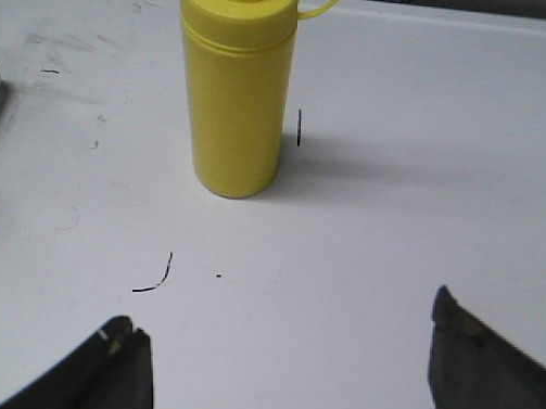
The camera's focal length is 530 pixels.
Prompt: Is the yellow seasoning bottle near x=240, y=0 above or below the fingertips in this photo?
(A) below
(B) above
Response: B

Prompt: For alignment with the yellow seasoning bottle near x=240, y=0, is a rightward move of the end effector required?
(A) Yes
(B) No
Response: B

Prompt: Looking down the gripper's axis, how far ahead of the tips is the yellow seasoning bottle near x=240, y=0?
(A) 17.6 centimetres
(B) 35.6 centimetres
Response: A

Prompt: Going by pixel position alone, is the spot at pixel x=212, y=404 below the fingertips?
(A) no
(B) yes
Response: B

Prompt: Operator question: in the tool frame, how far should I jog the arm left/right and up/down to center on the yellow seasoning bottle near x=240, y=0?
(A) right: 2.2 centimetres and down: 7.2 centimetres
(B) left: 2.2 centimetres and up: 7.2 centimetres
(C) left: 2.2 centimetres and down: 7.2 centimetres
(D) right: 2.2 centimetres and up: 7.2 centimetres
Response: B

